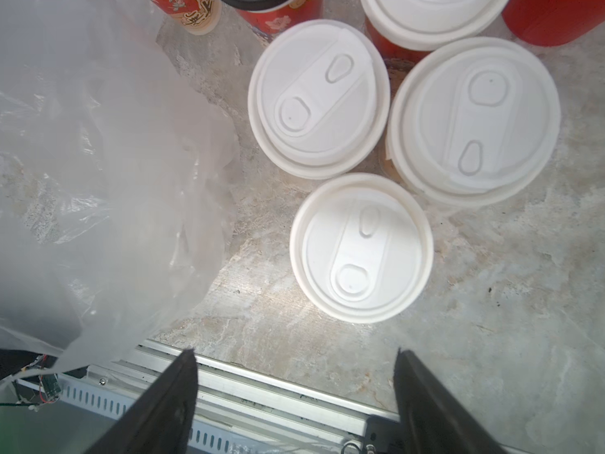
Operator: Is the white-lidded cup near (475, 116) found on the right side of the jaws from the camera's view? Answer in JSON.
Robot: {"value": true}
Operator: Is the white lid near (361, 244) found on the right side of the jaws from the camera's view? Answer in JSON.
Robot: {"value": true}
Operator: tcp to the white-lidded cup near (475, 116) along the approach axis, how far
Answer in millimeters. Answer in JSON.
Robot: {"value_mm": 93}
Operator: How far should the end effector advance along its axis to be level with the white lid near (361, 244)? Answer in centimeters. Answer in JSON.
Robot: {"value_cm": 7.5}
